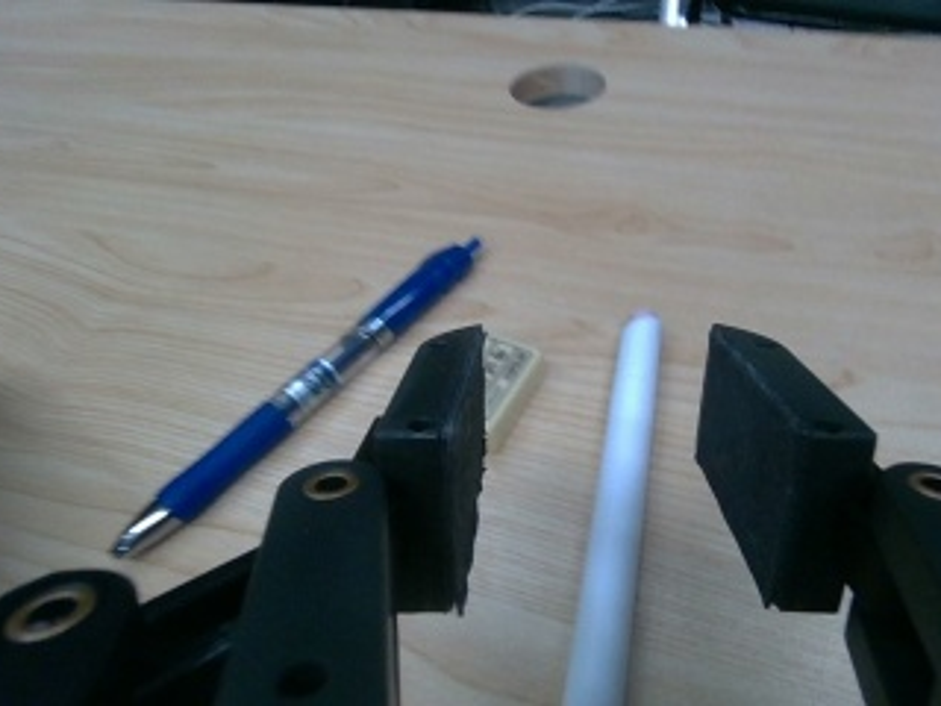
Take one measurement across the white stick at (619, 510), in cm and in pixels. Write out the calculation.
True span ≈ 1.2 cm
Edges: (595, 507), (645, 514)
Span in the image = √((645 - 595)² + (514 - 507)²) = 50 px
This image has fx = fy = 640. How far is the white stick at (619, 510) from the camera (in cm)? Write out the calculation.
Distance from the camera = focal length × true span / span in the image = 640 × 1.2 / 50 = 15.4 cm
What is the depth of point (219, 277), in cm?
24.6
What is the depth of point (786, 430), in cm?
7.7
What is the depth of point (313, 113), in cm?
33.1
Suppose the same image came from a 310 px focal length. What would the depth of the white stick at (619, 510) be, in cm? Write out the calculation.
Distance from the camera = focal length × true span / span in the image = 310 × 1.2 / 50 = 7.4 cm
